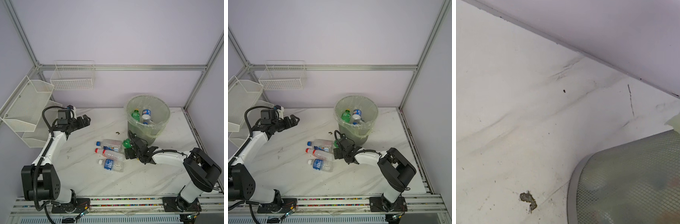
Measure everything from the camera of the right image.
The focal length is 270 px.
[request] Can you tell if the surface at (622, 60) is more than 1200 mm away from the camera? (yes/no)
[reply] no
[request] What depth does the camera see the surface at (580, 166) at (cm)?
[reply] Estimated at 46.6 cm.
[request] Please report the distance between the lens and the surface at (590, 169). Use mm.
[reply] Looks like 449 mm.
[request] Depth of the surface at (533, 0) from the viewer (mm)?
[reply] Around 471 mm.
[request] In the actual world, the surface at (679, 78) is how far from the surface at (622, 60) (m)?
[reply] ~0.178 m
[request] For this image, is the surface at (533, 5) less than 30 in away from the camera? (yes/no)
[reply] yes
